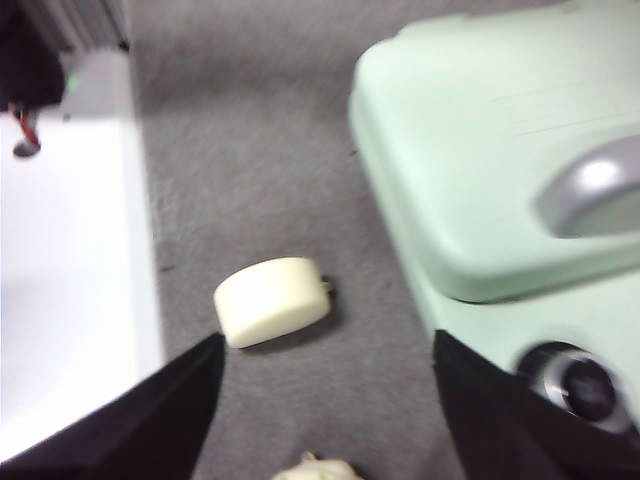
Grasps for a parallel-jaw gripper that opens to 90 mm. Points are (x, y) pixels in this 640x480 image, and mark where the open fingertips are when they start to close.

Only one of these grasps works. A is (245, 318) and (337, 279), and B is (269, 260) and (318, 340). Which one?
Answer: B

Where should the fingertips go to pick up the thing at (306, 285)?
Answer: [[254, 256], [282, 368]]

